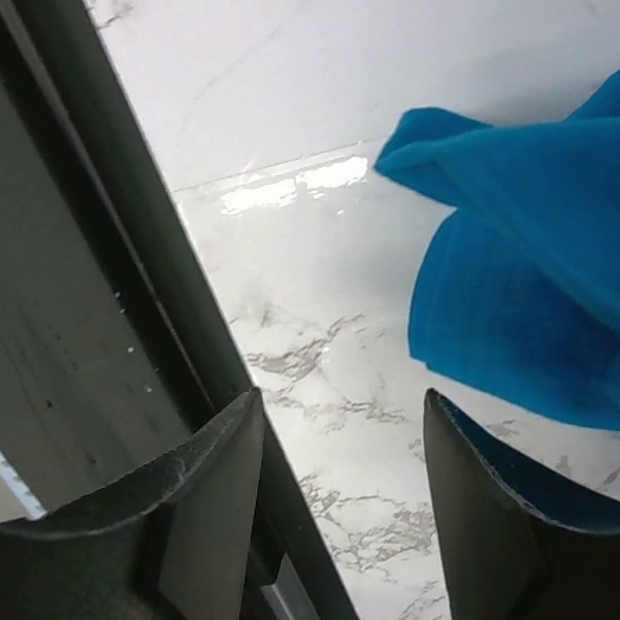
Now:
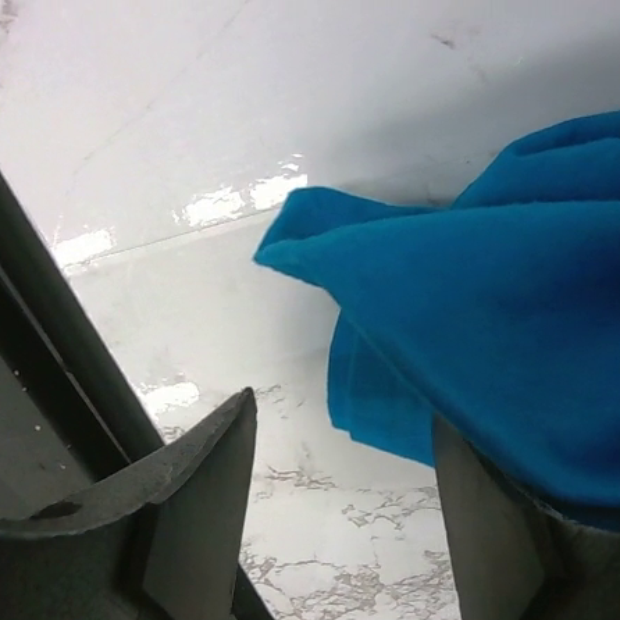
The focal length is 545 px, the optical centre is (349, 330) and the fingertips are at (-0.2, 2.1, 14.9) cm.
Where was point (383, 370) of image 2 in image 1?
[468, 296]
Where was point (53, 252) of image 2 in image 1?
[165, 176]
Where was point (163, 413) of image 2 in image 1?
[249, 339]
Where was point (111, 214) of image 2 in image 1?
[224, 141]
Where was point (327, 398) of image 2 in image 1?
[408, 327]
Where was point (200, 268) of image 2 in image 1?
[301, 196]
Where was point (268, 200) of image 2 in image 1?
[372, 132]
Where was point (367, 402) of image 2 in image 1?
[448, 330]
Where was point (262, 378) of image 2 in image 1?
[346, 308]
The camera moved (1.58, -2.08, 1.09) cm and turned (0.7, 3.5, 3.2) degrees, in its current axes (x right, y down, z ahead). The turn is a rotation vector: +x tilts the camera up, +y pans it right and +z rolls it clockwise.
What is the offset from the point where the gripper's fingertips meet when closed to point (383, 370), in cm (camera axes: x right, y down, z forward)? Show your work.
Match in image 1: (468, 296)
Lens distortion: small
With the camera's turn undone = (468, 296) rotated by (-0.7, -3.5, -3.2) degrees = (432, 297)
Disparity in y = 297 - 370 = -73 px
Pixels from centre = 297 - 330 = -33 px
Depth = (focal length · move down - pixels from centre · move ahead) / disparity = (545 · (-2.08) - (-33) · 1.09) / (-73) = (-1133.6 - (-35.97)) / (-73) = -1097.63 / (-73) = 15.0 cm
Right of the camera = (x - centre x) · depth / focal length = (383 - 349) · 15.0 / 545 = 0.9 cm
Down from the camera = (y - centre y) · depth / focal length = (370 - 330) · 15.0 / 545 = 1.1 cm
From the fingertips = (right, down, depth) - fingertips = (0.9, 1.1, 15.0) - (-0.2, 2.1, 14.9) = (1.1, -1.0, 0.1) cm
Between the fingers? maybe
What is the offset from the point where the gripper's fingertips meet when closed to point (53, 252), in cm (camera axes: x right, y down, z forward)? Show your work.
Match in image 1: (165, 176)
Lens distortion: small
With the camera's turn undone = (165, 176) rotated by (-0.7, -3.5, -3.2) degrees = (119, 191)
Disparity in x = 119 - 53 = 66 px
Pixels from centre = 119 - 349 = -230 px
Depth = (focal length · move right - pixels from centre · move ahead) / disparity = (545 · 1.58 - (-230) · 1.09) / 66 = (861.1 - (-250.7)) / 66 = 1111.8 / 66 = 16.8 cm
Right of the camera = (x - centre x) · depth / focal length = (53 - 349) · 16.8 / 545 = -9.1 cm
Down from the camera = (y - centre y) · depth / focal length = (252 - 330) · 16.8 / 545 = -2.4 cm
From the fingertips = (right, down, depth) - fingertips = (-9.1, -2.4, 16.8) - (-0.2, 2.1, 14.9) = (-8.9, -4.5, 1.9) cm
Between the fingers? no
